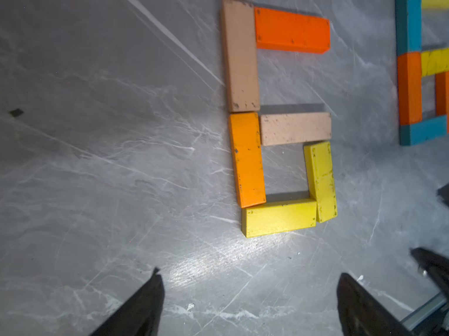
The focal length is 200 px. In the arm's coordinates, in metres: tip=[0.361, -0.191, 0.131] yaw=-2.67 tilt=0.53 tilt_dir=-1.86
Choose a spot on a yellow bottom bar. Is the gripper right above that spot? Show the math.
Yellow bottom bar: at (278, 218)
Going straight down, the gripper lands at: (210, 215)
Gap right in the picture ≈ 0.071 m
Gap up in the picture ≈ -0.007 m
Picture right, in the arm's axes = (cos(yaw), sin(yaw)) = (cos(-2.67), sin(-2.67)) = (-0.891, -0.454)
Picture up, in the arm's axes = (-sin(yaw), cos(yaw)) = (0.454, -0.891)
Move = gap right × picture right + gap up × picture up = 0.071 × (-0.891, -0.454) + (-0.007) × (0.454, -0.891) = (-0.066, -0.026) m
New position = tip + move = (0.361, -0.191) + (-0.066, -0.026) = (0.295, -0.217) m
Distance to move = √((-0.066)² + (-0.026)²) = 0.071 m
Lined up (within 0.02 m)? 0.071 ≥ 0.02, so no
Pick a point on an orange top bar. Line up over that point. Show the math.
Orange top bar: at (292, 30)
Going straight down, the gripper lands at: (210, 215)
Gap right in the picture ≈ 0.084 m
Gap up in the picture ≈ 0.175 m
Picture right, in the arm's axes = (cos(yaw), sin(yaw)) = (cos(-2.67), sin(-2.67)) = (-0.891, -0.454)
Picture up, in the arm's axes = (-sin(yaw), cos(yaw)) = (0.454, -0.891)
Move = gap right × picture right + gap up × picture up = 0.084 × (-0.891, -0.454) + 0.175 × (0.454, -0.891) = (0.005, -0.194) m
New position = tip + move = (0.361, -0.191) + (0.005, -0.194) = (0.366, -0.385) m
Distance to move = √(0.005² + (-0.194)²) = 0.194 m
Lined up already (within 0.02 m)? 0.194 ≥ 0.02, so no
